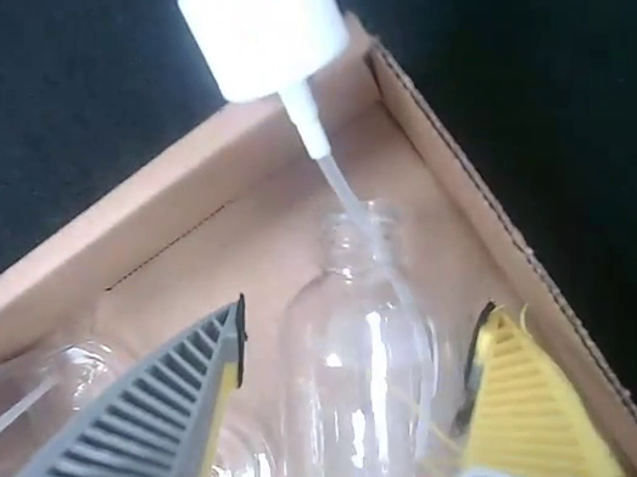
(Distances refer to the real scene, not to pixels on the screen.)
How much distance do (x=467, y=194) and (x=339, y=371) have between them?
6.2cm

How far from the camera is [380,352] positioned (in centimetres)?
14.9

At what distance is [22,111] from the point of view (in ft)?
0.57

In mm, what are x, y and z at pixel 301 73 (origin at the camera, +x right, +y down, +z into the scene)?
(-3, -27, 90)

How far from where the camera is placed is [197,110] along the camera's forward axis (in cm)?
16.1

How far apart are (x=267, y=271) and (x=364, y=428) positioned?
0.05 m

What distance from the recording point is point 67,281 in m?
0.13

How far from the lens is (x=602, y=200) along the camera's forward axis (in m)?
0.14

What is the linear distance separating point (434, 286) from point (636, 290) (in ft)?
0.17

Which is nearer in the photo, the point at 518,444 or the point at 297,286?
the point at 518,444

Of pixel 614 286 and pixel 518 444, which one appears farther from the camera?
pixel 614 286

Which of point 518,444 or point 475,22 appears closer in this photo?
point 518,444

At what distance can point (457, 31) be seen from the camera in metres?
0.15

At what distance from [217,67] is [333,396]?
0.10 m

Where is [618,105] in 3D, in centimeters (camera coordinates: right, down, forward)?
(7.6, -3.4, 14.2)

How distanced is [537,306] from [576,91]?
0.06 metres

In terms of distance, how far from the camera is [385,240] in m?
0.15

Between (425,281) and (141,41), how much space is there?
110mm

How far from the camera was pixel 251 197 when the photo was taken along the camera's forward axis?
162mm

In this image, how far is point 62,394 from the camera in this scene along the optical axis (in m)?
0.17

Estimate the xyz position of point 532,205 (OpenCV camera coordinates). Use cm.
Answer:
(5.7, -0.9, 15.1)
